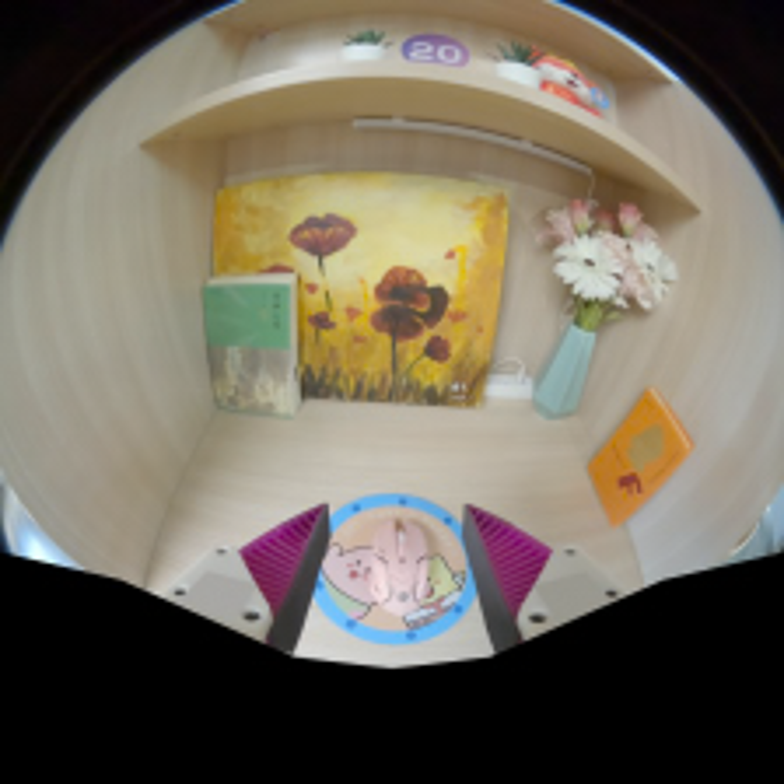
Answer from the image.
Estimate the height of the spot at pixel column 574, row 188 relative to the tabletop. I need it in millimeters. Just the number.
443
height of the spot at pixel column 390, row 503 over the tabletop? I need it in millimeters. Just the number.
0
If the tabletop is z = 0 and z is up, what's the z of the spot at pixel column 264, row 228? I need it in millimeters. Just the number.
311
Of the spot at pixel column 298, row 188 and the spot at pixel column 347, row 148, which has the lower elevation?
spot at pixel column 298, row 188
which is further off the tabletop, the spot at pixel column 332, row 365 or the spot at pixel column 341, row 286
spot at pixel column 341, row 286
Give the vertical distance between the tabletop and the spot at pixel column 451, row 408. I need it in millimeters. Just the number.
0
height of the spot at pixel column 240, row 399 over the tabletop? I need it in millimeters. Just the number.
28
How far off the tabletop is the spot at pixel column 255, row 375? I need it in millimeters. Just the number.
78
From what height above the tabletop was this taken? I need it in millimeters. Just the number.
383
